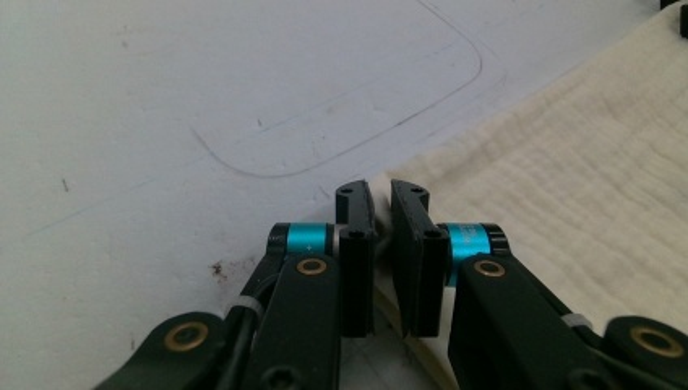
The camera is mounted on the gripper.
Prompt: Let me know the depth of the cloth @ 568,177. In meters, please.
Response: 0.131 meters

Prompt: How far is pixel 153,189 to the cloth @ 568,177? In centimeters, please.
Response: 14.8 centimeters

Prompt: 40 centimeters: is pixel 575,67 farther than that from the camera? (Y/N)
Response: N

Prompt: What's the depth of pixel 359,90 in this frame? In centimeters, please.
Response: 15.5 centimeters

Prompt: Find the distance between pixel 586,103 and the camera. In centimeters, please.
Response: 16.7 centimeters

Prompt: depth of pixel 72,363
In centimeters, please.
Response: 8.7 centimeters

